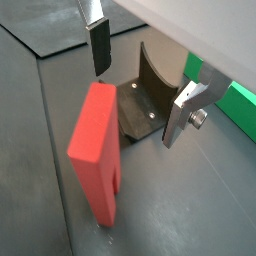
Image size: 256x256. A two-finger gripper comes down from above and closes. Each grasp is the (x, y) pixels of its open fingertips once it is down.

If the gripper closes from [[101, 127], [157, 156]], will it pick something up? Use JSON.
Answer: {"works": false, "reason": "finger_hits_object"}

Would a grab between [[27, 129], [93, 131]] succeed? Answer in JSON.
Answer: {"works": false, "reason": "finger_hits_object"}

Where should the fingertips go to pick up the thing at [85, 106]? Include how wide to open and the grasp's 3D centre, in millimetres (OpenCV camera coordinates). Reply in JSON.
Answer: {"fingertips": [[72, 131], [128, 153]], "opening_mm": 61, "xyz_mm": [-25, 11, 156]}

